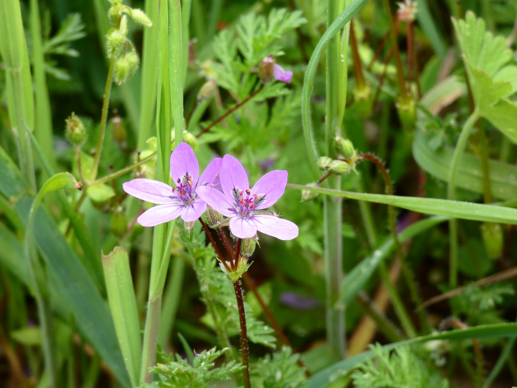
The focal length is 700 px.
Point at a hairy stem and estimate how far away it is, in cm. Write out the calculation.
Pixel: (453, 195)
Edge pixels: (448, 285), (475, 110)
Size in the image = sqrt((475 - 448)^2 + (285 - 110)^2) = 177 px
Actual size ≈ 3.3 cm
Distance from the camera = focal length * actual size / size in the image = 700 * 3.3 / 177 = 13.1 cm
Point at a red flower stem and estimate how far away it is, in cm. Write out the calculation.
Pixel: (231, 110)
Edge pixels: (196, 137), (265, 84)
Size in the image = sqrt((265 - 196)^2 + (137 - 84)^2) = 87 px
Actual size ≈ 1.6 cm
Distance from the camera = focal length * actual size / size in the image = 700 * 1.6 / 87 = 12.9 cm
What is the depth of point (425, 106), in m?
0.159
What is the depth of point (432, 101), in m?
0.159
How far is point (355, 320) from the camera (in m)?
0.168
